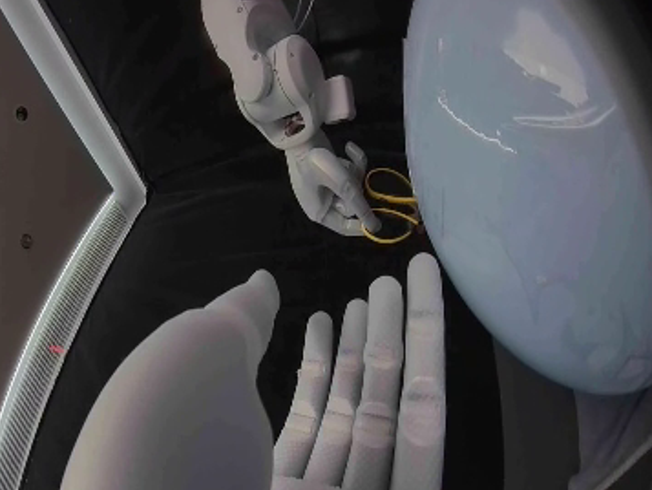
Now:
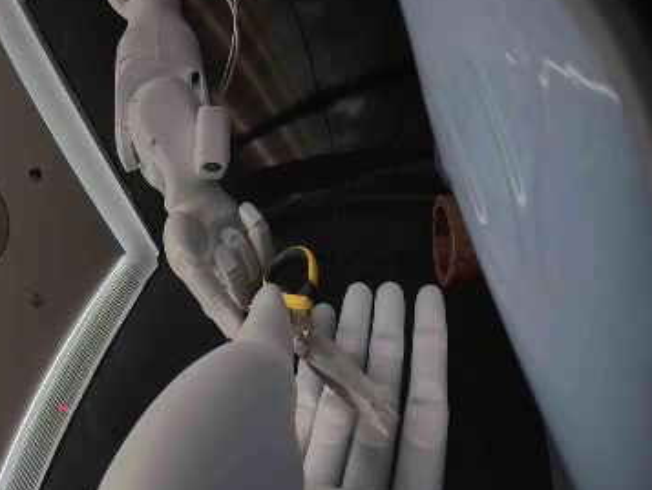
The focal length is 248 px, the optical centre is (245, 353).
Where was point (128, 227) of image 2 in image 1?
[116, 164]
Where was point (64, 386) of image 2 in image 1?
[56, 327]
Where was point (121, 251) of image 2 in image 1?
[109, 188]
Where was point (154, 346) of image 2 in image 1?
[147, 281]
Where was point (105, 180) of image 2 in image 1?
[92, 116]
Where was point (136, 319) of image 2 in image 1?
[125, 256]
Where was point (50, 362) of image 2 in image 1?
[41, 304]
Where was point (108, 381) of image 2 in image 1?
[101, 318]
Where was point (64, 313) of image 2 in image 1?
[54, 254]
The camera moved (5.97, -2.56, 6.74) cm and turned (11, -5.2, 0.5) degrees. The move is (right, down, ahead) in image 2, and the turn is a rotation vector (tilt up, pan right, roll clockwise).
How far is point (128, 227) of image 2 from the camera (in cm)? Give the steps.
Match in image 1: (116, 164)
Lens distortion: too large to triangulate
Estimated depth ≈ 138.1 cm
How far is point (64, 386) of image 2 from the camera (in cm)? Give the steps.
Match in image 1: (56, 327)
Lens distortion: too large to triangulate
Estimated depth ≈ 109.2 cm
